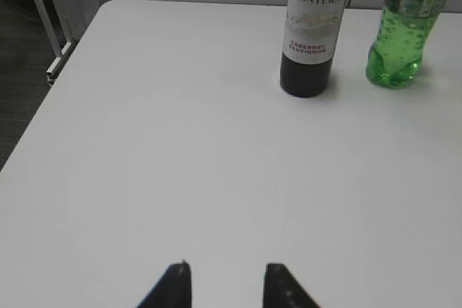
1. With x increasing toward the image's left edge, which of the green bottle at (410, 11) or the wine bottle at (315, 11) has the larger x? Format: JSON
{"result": "the wine bottle"}
2. From the camera's view, does putting your hand on the right side of the wine bottle at (315, 11) and pushing move the wine bottle at (315, 11) toward the green bottle at (410, 11)? Format: JSON
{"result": "no"}
